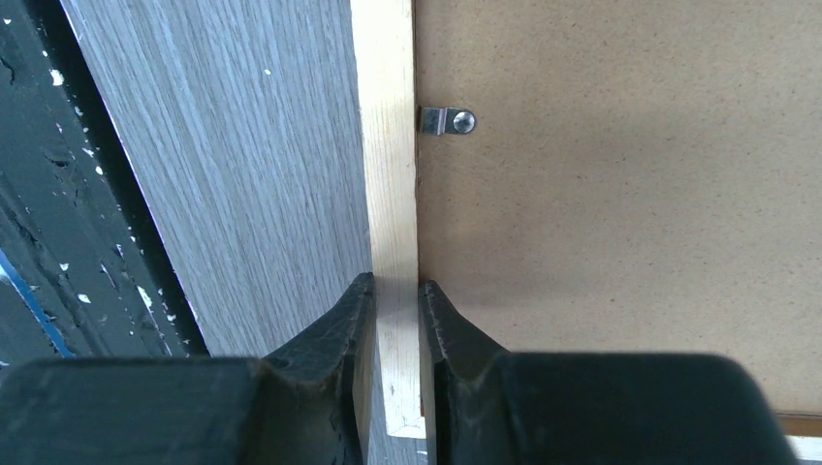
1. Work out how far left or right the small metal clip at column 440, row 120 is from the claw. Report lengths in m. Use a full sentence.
Lining my fingers up with the small metal clip at column 440, row 120 takes a sideways move of 0.013 meters right.
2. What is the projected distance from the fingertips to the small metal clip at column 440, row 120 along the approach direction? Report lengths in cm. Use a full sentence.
Depth-wise, along the approach, the small metal clip at column 440, row 120 lies in front of the fingers by 2.1 centimeters.
